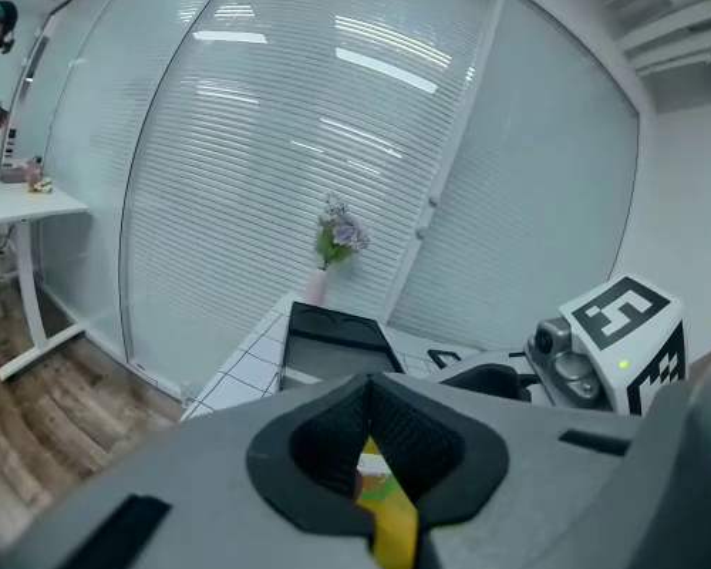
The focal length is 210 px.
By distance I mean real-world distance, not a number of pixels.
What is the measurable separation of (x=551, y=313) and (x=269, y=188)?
1.206m

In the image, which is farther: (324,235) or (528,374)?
(324,235)

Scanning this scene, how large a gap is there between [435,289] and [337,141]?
0.565 metres

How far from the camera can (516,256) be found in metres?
0.664

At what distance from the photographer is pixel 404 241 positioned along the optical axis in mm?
649

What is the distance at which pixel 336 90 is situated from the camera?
1.662 feet

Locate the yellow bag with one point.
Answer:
(391, 528)

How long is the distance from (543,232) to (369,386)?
92.4 cm

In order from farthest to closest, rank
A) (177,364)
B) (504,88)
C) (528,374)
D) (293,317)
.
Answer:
(177,364) > (504,88) > (293,317) > (528,374)

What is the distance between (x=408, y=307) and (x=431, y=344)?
0.474 ft

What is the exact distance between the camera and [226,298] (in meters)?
0.686

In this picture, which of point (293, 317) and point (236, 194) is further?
point (236, 194)

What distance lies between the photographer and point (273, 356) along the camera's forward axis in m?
0.387

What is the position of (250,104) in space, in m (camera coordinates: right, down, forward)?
(-0.334, -0.557, 0.508)

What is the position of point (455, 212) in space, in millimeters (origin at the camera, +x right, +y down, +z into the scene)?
(320, -228, 621)

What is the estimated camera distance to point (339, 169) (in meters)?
0.583

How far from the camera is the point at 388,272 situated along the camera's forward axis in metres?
0.676

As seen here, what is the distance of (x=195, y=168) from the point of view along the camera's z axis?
1.830 feet
